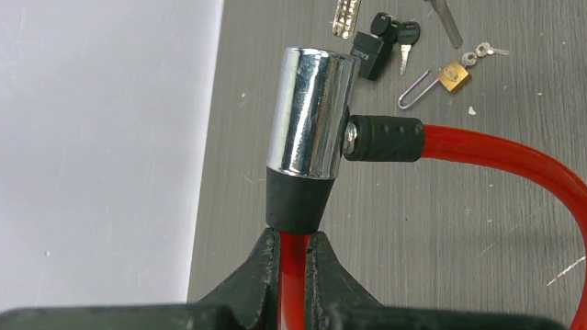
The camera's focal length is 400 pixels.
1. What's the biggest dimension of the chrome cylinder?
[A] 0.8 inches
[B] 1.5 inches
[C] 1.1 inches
[B]
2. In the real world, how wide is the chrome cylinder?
0.9 inches
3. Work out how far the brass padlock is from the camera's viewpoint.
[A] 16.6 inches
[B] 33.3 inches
[A]
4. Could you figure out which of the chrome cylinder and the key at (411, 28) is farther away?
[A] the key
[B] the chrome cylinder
[A]
